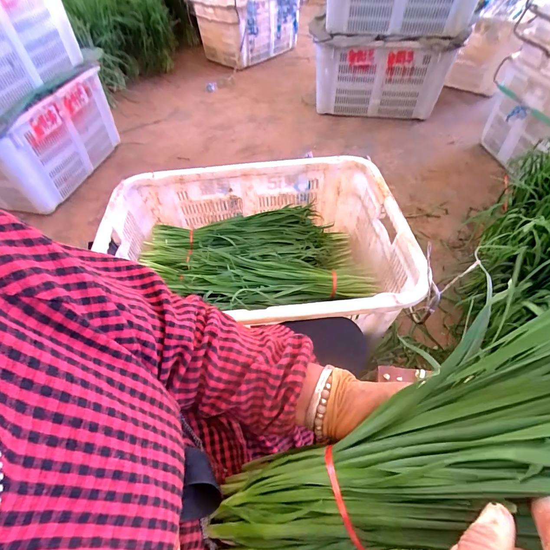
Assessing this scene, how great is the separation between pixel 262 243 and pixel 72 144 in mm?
1086

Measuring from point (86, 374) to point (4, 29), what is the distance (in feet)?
4.793

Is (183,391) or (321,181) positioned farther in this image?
(321,181)

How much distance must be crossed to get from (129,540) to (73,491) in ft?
0.151

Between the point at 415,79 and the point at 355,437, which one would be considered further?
the point at 415,79

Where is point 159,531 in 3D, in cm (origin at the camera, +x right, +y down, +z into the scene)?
(-7.2, 16.0, 19.6)

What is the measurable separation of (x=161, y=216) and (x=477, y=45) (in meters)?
2.016

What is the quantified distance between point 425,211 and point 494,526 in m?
1.252

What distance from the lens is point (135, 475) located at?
195 mm

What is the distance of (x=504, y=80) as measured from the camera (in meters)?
1.302

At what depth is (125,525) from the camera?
18.5 centimetres

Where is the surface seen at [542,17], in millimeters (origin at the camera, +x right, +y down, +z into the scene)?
(1016, -977, 1190)

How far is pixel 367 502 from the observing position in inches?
9.31

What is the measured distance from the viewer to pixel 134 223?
871mm

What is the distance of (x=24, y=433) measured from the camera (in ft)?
0.522

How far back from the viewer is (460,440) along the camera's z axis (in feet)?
0.741

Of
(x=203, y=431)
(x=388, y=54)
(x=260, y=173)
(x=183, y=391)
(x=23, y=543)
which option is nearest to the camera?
(x=23, y=543)

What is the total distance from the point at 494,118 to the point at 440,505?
1737 mm

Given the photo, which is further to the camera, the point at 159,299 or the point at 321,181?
the point at 321,181

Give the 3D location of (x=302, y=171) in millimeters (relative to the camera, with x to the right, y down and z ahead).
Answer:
(76, -291, 880)

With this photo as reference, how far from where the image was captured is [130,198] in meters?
0.864

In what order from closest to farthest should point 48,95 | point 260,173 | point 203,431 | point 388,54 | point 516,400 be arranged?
1. point 516,400
2. point 203,431
3. point 260,173
4. point 48,95
5. point 388,54

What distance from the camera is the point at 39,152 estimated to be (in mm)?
1225
